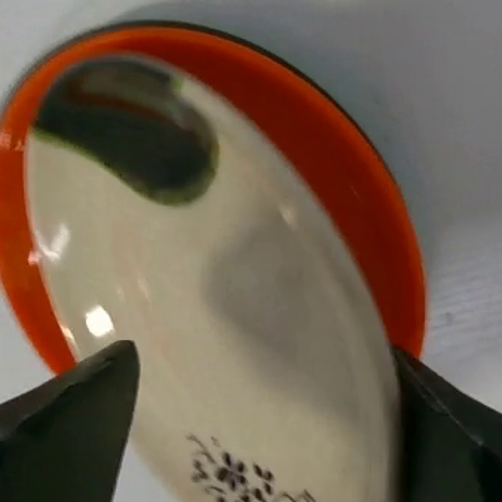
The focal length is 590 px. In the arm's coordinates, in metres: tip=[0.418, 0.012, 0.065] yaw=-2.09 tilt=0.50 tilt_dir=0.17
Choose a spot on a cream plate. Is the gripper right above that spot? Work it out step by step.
Cream plate: pixel (266, 424)
Spot straight below the gripper: (245, 358)
Error right in the image ≈ 0.008 m
Error up in the image ≈ -0.015 m
Image right, in the arm's axes = (cos(yaw), sin(yaw)) = (cos(-2.09), sin(-2.09)) = (-0.496, -0.868)
Image up, in the arm's axes = (-sin(yaw), cos(yaw)) = (0.868, -0.496)
Move = error right * image right + error up * image up = 0.008 * (-0.496, -0.868) + (-0.015) * (0.868, -0.496) = (-0.017, 0.000) m
New position = tip + move = (0.418, 0.012) + (-0.017, 0.000) = (0.401, 0.012) m
Length of the move = sqrt((-0.017)^2 + 0.000^2) = 0.017 m
Lined up (within 0.02 m)? 0.017 < 0.02, so yes
